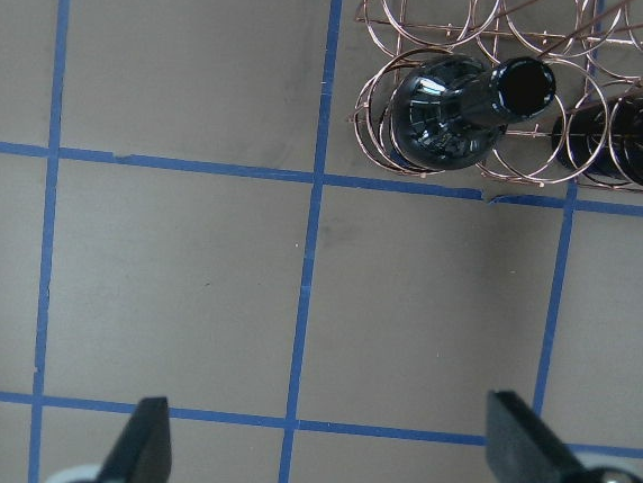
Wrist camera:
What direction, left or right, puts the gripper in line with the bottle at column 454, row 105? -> right
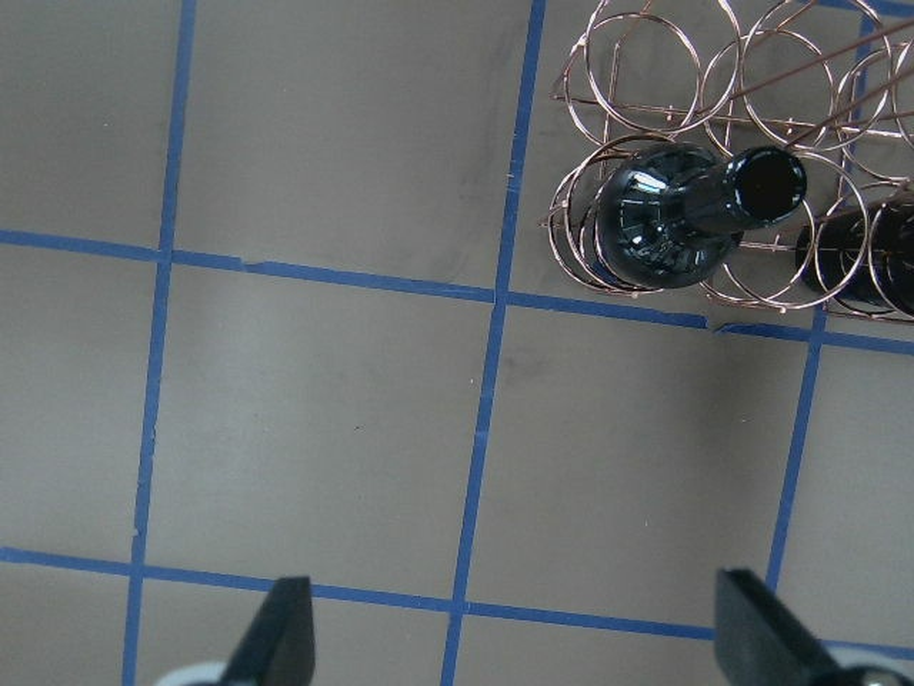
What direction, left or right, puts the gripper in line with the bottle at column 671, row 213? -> right
